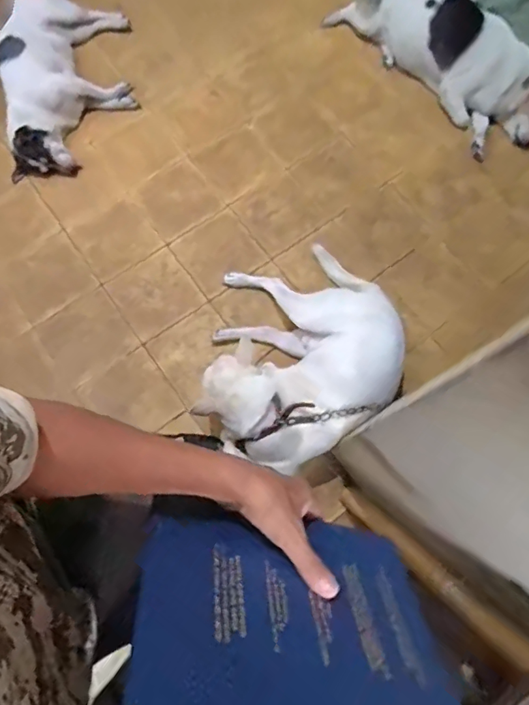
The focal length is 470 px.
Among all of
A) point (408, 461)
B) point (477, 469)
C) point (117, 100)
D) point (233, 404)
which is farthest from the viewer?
point (117, 100)

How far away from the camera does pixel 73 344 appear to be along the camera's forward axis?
3.989 ft

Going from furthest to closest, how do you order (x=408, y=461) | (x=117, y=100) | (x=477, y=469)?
(x=117, y=100), (x=408, y=461), (x=477, y=469)

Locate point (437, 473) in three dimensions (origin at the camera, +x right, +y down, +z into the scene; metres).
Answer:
(0.271, 0.190, 0.743)

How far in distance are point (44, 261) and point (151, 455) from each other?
3.554 feet

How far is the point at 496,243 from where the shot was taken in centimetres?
119.3

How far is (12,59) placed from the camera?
4.223 ft

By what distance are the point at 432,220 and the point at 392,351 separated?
49.1 cm

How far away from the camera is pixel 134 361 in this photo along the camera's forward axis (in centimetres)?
119.7

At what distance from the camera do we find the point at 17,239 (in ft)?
4.386

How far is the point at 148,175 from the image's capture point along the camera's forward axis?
1.320 m

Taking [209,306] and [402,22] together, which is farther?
[402,22]

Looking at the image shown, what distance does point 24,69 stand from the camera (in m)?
1.290

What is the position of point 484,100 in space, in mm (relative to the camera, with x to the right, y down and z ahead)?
(604, -691, 1309)

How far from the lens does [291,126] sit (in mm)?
1392

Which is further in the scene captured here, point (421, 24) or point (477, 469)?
point (421, 24)

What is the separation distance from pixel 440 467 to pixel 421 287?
0.605 m

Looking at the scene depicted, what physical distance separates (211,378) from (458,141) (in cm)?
97.9

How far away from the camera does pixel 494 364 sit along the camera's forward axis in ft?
2.317

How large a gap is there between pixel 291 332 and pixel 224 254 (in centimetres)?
28.5

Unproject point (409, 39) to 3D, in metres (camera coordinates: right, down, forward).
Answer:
(0.415, -0.899, 1.369)

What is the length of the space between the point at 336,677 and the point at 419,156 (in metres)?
1.317
